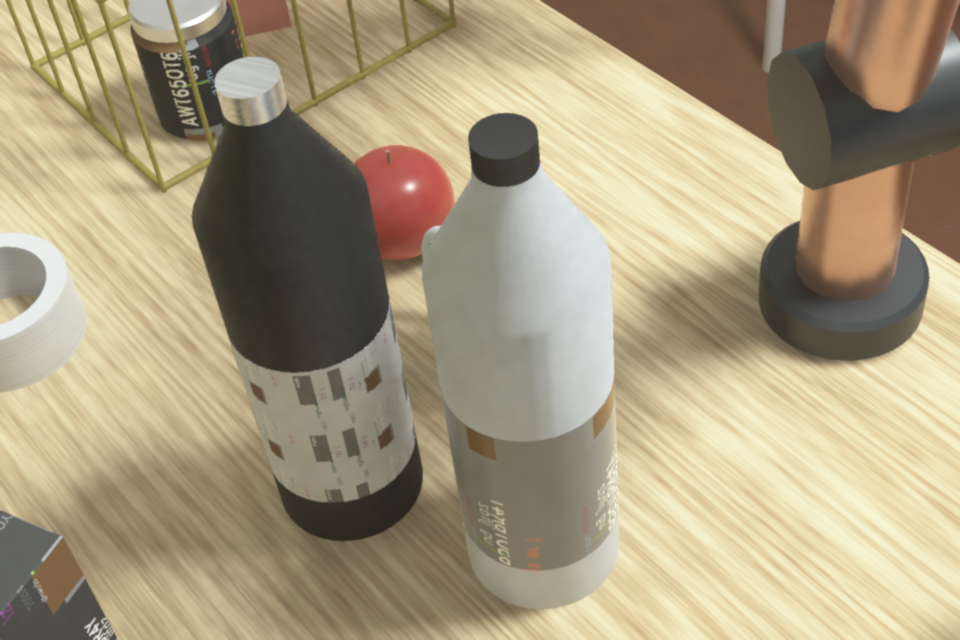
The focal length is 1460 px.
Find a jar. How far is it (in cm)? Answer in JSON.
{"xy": [168, 64], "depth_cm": 105.9}
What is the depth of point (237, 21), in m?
1.040
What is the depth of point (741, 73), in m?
2.347
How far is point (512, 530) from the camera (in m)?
0.764
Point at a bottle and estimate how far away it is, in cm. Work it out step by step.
Pixel: (526, 373)
Endpoints: (436, 363), (613, 358)
Size in pixels = √((613 - 436)² + (363 - 358)²) = 177 px
Actual size ≈ 8.5 cm
Distance from the camera = focal length · actual size / size in pixels = 1460 · 8.5 / 177 = 70.1 cm
